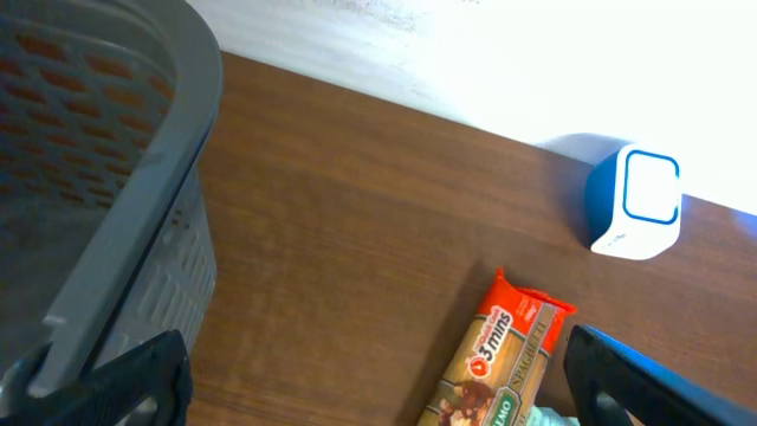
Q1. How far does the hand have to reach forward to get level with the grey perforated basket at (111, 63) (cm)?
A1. 16.4 centimeters

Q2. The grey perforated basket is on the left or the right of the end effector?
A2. Left

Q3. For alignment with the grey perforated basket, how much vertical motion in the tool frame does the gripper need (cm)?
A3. 5.4 centimeters up

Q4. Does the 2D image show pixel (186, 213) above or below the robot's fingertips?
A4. Above

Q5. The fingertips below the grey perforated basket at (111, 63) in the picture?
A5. Yes

